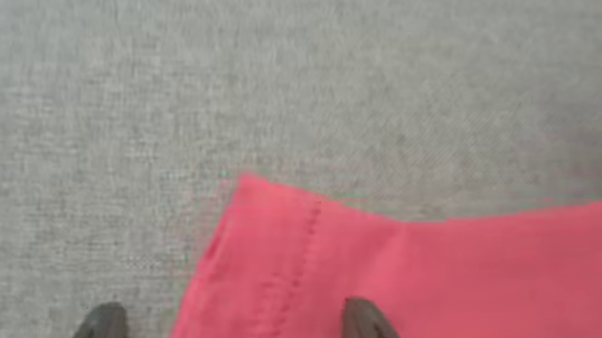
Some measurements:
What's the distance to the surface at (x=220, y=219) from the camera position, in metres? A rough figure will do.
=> It's roughly 0.11 metres from the lens.
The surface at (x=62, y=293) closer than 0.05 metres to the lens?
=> No
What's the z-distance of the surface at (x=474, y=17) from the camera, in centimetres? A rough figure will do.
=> I'd say 18 centimetres.
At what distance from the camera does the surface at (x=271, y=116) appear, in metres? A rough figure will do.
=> Its depth is about 0.13 metres.
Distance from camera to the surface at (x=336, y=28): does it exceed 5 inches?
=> Yes
